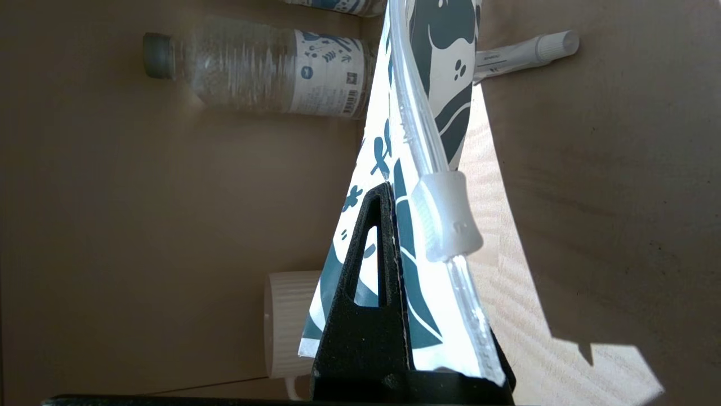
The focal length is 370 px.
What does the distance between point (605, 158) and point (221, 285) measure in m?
0.343

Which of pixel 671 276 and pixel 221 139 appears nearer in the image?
pixel 671 276

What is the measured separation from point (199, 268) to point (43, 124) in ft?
0.581

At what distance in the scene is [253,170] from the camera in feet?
1.212

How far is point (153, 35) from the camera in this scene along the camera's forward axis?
273 millimetres

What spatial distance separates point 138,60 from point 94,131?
0.074m

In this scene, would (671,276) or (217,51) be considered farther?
(217,51)

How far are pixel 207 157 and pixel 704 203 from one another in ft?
1.171

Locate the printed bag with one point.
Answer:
[434, 107]

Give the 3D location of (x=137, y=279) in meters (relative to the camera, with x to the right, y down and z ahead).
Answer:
(-0.215, 0.067, 0.344)

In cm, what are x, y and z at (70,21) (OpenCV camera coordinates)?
(-24.5, -15.7, 30.2)

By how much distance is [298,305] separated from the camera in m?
0.303

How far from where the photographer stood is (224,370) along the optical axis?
0.375 m

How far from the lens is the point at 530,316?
163 millimetres

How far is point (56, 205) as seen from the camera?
1.033ft

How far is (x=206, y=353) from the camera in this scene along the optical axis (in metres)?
0.369

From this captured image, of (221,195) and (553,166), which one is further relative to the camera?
(221,195)

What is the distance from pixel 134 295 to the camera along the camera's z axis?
0.344 meters
